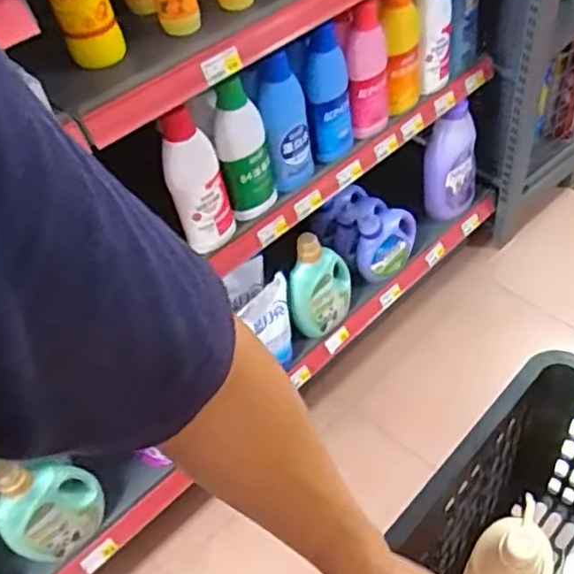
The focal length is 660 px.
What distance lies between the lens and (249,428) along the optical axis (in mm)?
373

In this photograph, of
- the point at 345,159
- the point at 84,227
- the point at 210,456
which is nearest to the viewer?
the point at 84,227

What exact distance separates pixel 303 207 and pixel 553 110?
85.9cm

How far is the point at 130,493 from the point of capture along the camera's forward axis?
1.232m

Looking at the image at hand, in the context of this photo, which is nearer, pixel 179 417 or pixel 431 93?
pixel 179 417

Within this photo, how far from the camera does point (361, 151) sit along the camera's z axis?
4.061 feet

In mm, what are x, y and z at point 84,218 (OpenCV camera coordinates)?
(-65, -22, 223)

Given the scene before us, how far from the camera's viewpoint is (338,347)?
1429 mm

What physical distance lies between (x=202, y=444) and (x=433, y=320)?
1422 mm

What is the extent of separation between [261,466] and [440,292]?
141.2 centimetres

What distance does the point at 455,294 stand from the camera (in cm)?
171.8

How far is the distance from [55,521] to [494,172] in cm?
126.5

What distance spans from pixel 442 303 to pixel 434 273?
9.3 cm

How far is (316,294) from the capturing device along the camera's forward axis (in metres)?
1.344

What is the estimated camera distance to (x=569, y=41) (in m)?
1.506

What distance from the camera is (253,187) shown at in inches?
43.11

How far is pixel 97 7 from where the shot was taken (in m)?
0.840

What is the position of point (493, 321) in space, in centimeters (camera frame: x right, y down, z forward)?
(53.1, 8.9, 165.0)

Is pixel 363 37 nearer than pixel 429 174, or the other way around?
pixel 363 37

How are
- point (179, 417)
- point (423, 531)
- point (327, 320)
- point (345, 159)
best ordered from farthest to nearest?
point (327, 320) > point (345, 159) > point (423, 531) > point (179, 417)

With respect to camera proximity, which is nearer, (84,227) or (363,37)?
(84,227)

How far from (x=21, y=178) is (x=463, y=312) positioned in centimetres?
159.2

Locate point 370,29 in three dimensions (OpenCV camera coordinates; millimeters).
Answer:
(142, -436, 1120)
